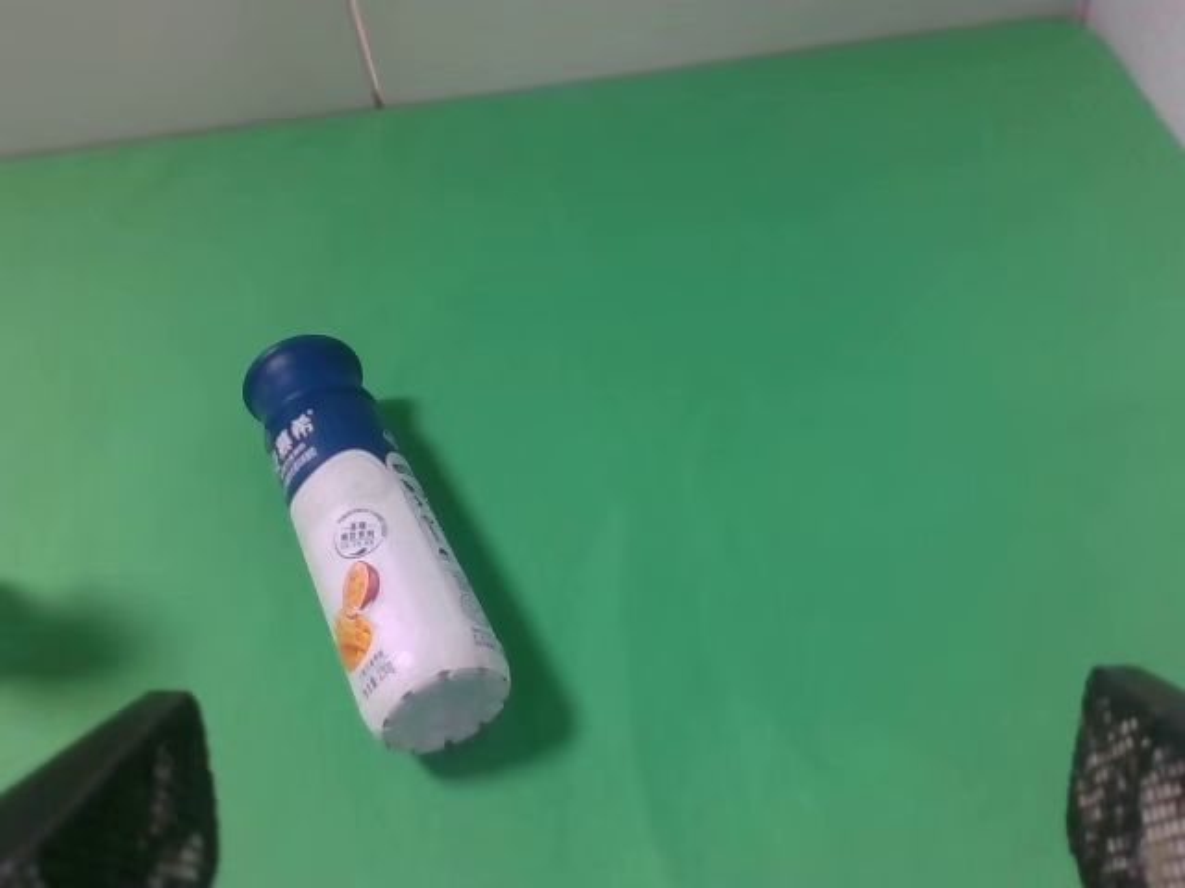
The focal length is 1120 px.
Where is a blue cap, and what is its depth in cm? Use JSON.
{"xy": [302, 365], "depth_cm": 45.5}
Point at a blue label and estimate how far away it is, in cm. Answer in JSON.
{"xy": [319, 426], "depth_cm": 43.4}
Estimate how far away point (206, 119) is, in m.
0.620
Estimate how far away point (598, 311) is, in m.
0.530
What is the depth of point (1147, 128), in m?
0.576
